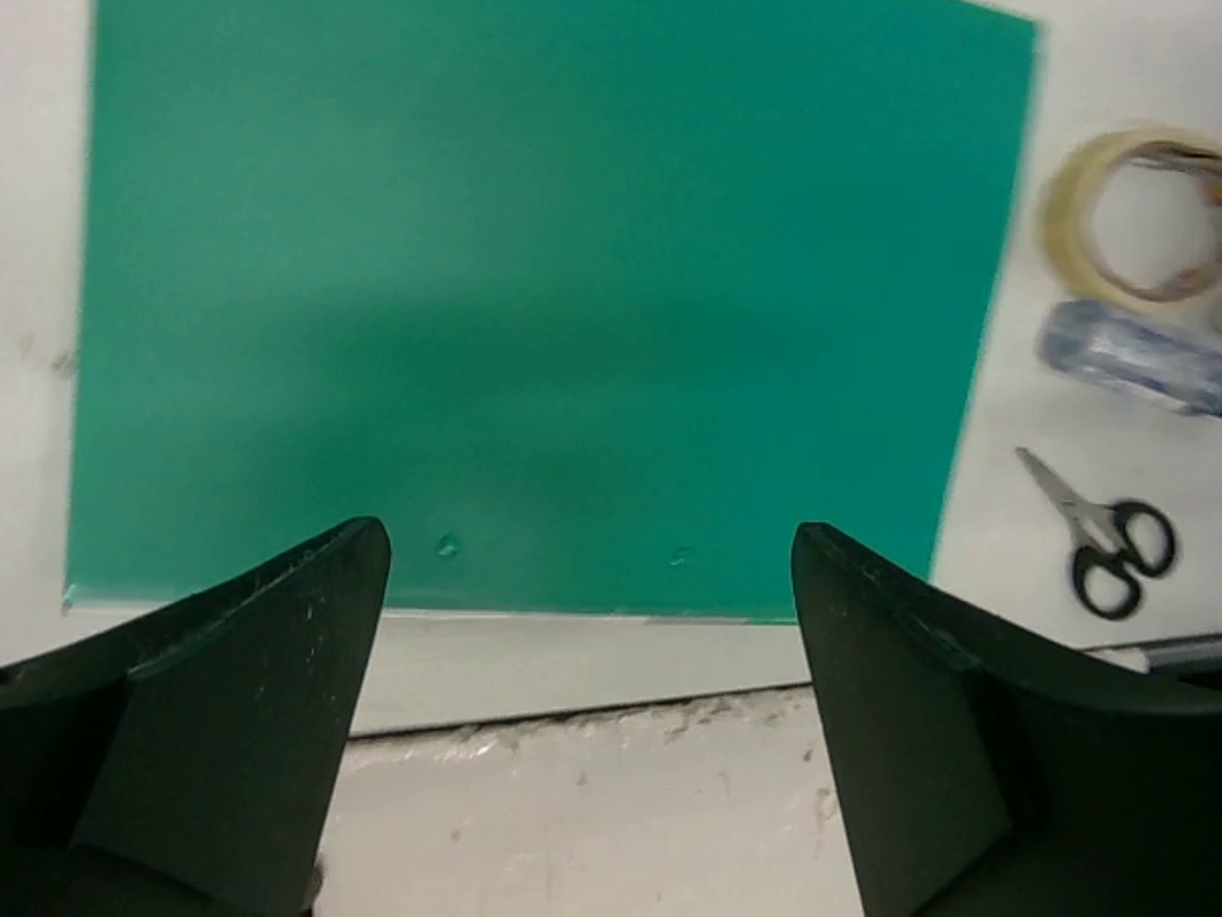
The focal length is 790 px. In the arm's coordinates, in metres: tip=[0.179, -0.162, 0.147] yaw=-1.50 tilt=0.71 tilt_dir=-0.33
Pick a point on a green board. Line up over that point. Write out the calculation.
Green board: pixel (549, 272)
Where the gripper would land: (481, 406)
Error right in the picture ≈ 0.024 m
Error up in the picture ≈ 0.044 m
Picture right, in the arm's axes = (cos(yaw), sin(yaw)) = (cos(-1.50), sin(-1.50)) = (0.071, -0.997)
Picture up, in the arm's axes = (-sin(yaw), cos(yaw)) = (0.997, 0.071)
Move = error right × picture right + error up × picture up = 0.024 × (0.071, -0.997) + 0.044 × (0.997, 0.071) = (0.046, -0.021) m
Goal = tip + move = (0.179, -0.162) + (0.046, -0.021) = (0.225, -0.183) m
Distance to move = √(0.046² + (-0.021)²) = 0.051 m
Lined up already (within 0.02 m)? 0.051 ≥ 0.02, so no
